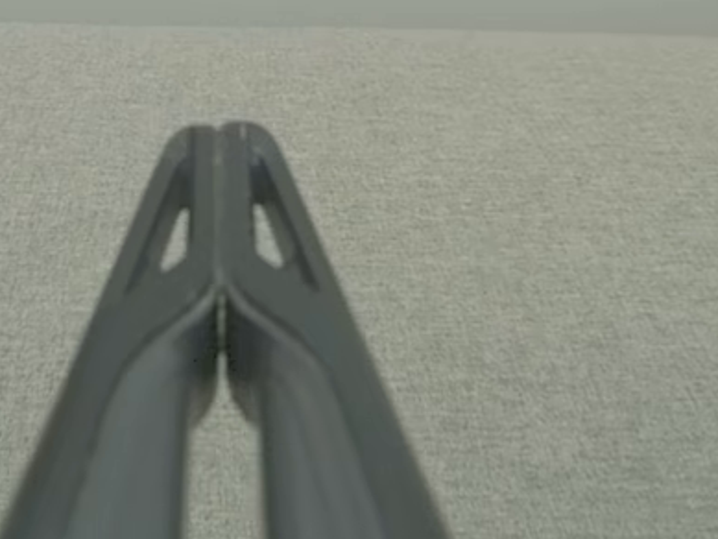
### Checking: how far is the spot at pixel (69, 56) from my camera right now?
38.1 centimetres

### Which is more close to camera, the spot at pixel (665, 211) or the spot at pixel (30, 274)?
the spot at pixel (30, 274)

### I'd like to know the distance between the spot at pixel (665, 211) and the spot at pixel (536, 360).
9.3 centimetres

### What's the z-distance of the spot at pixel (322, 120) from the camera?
35.7 centimetres

